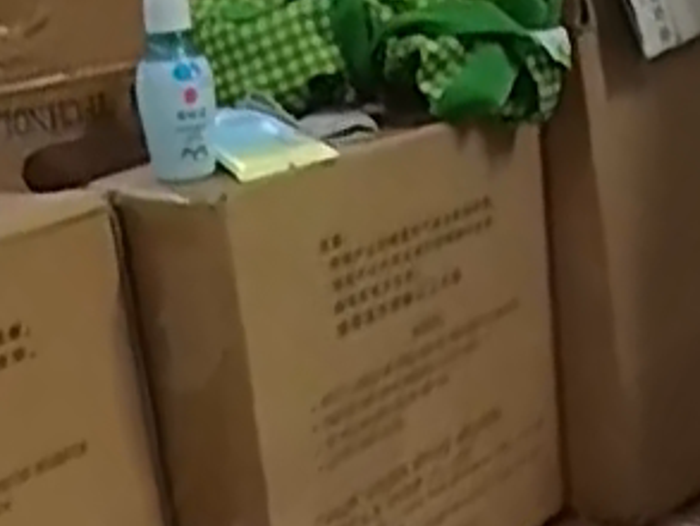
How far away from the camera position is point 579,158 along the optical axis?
836 mm

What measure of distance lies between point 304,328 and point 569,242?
9.50 inches

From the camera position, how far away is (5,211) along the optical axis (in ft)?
2.147

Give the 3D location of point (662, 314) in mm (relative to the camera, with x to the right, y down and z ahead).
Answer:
(195, 32, 854)

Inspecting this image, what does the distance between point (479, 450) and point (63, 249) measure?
301 mm

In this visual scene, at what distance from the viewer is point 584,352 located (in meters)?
0.862

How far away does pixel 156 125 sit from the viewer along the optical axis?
2.204 feet

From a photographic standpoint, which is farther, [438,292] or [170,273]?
[438,292]

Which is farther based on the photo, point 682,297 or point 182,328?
point 682,297

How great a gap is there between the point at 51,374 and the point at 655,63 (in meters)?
0.420

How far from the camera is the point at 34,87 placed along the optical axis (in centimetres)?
86.7

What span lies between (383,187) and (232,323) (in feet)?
0.401

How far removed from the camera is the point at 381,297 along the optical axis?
28.67 inches

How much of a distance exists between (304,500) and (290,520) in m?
0.014

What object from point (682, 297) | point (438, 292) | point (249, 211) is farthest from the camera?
point (682, 297)

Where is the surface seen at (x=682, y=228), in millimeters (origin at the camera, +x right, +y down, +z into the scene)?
(207, -22, 852)

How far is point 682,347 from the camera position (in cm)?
86.5

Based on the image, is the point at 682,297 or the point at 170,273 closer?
the point at 170,273

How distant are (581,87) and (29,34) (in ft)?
1.169

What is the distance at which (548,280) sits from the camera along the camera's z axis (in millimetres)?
857

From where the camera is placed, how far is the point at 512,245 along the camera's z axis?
830mm

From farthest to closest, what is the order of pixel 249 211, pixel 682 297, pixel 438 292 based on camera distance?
1. pixel 682 297
2. pixel 438 292
3. pixel 249 211

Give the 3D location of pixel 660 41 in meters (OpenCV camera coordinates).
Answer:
(0.188, -0.134, 0.825)
